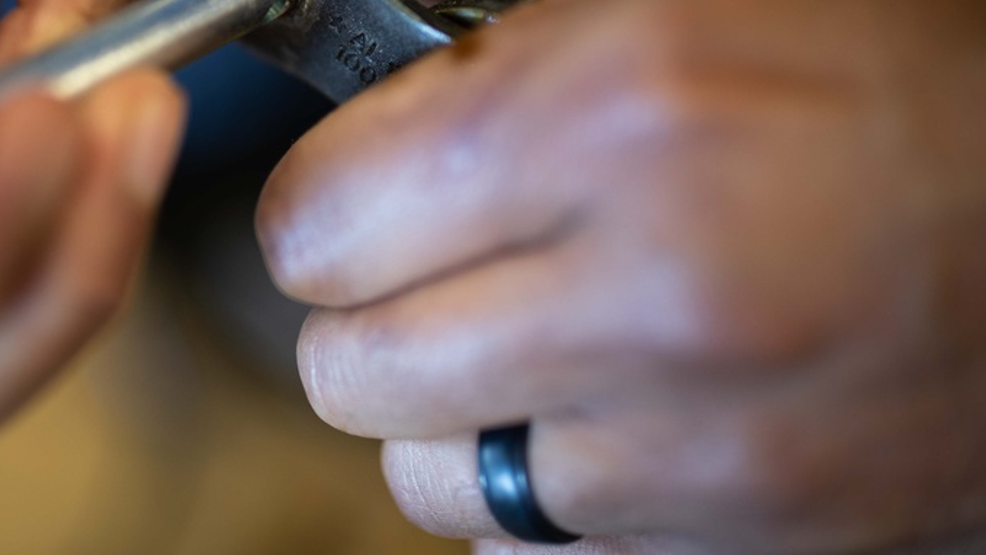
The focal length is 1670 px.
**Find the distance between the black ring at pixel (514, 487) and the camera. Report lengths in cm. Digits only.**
25.2

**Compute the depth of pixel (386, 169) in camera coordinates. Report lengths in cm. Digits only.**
23.6

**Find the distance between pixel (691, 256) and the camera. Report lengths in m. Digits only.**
0.216

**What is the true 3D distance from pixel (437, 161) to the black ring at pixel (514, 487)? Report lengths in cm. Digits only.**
5.5

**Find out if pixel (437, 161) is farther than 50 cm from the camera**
no

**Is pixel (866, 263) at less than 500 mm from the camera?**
yes

